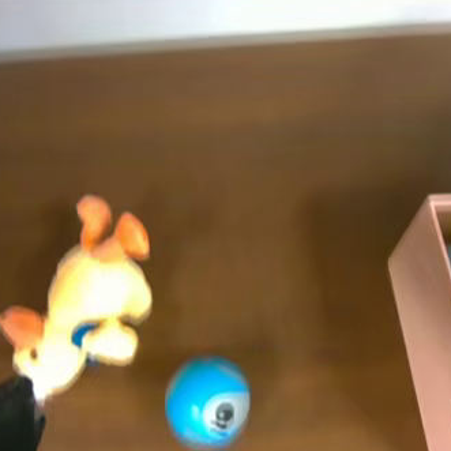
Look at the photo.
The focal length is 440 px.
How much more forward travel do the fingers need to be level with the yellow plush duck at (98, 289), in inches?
8.0in ahead.
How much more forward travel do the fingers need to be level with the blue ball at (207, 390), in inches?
5.7in ahead.
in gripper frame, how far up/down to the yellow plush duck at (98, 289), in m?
It's 0.102m down.
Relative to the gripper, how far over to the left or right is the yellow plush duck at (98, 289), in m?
Estimate: 0.113m left.
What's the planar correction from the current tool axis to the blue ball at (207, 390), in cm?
The gripper should go 3.0cm left and 14.2cm down.
